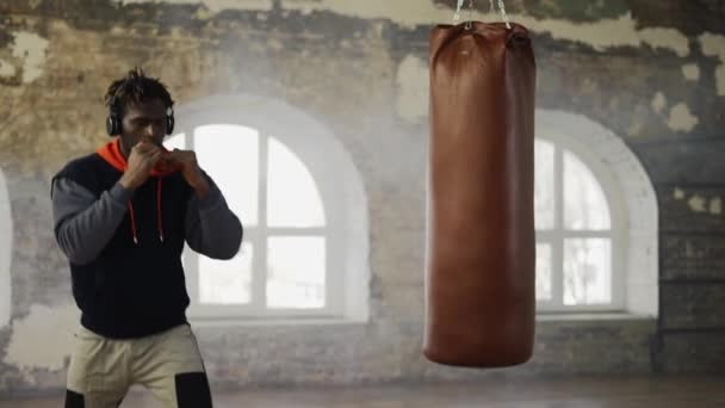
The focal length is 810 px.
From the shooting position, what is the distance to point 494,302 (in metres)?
2.72

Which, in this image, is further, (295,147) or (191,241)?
(295,147)

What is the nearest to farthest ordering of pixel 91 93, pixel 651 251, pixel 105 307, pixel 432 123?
pixel 105 307 < pixel 432 123 < pixel 91 93 < pixel 651 251

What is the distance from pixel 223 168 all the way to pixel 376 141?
101cm

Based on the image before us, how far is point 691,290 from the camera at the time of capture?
5.35 meters

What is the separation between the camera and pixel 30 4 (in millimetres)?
4480

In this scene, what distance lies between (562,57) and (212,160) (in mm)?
2317

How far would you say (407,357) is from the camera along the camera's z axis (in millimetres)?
4945

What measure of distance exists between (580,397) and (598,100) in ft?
6.20

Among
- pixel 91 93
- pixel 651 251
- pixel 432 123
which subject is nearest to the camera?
pixel 432 123

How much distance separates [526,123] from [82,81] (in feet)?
9.15

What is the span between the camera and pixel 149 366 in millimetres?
2381

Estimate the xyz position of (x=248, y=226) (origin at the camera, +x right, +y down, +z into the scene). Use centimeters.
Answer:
(-73, 14, 519)

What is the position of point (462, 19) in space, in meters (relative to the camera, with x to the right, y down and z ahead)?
(0.62, -1.15, 5.06)

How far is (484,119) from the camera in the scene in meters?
2.72

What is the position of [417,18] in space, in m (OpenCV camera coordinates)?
(0.34, -1.14, 4.98)

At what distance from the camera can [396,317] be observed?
493 centimetres

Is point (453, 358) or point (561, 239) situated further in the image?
point (561, 239)

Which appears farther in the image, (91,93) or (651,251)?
(651,251)

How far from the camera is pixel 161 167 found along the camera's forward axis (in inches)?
94.6

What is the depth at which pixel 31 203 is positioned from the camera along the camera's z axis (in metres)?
4.49

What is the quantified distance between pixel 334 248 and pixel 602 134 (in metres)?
1.91

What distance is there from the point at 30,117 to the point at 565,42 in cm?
326
